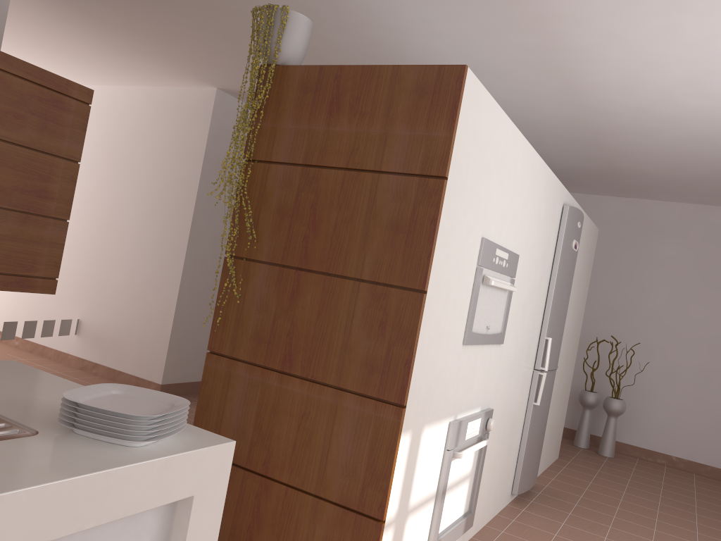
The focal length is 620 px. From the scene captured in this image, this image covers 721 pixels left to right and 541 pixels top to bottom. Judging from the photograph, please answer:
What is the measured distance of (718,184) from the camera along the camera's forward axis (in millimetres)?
5128

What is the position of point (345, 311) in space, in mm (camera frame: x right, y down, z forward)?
(-55, 148, 2284)

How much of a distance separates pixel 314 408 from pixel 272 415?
19 centimetres

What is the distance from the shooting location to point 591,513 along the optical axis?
399 cm

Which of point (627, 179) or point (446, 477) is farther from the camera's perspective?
point (627, 179)

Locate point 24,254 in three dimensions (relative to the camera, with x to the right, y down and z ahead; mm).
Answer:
(-1823, -86, 3392)

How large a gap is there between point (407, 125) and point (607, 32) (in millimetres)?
1232

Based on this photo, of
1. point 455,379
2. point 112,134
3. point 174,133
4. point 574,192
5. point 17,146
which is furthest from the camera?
point 574,192

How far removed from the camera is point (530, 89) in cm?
371

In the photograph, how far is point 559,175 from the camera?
5.86 m

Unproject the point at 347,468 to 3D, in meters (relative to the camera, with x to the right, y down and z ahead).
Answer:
(-0.05, 0.70, 2.22)

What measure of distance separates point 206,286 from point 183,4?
2442 millimetres

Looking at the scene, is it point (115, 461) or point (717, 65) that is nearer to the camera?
point (115, 461)

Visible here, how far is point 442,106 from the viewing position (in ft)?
7.16

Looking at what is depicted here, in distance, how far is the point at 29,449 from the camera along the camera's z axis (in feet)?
3.65

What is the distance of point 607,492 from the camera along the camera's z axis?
457 cm

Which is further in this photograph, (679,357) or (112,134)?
(679,357)

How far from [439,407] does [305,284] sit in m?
0.72

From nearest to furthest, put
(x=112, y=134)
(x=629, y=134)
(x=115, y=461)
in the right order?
(x=115, y=461), (x=629, y=134), (x=112, y=134)

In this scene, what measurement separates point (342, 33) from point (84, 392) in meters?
2.63

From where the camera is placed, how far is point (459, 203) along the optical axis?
90.9 inches

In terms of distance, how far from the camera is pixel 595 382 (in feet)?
20.5

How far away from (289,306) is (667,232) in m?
4.96
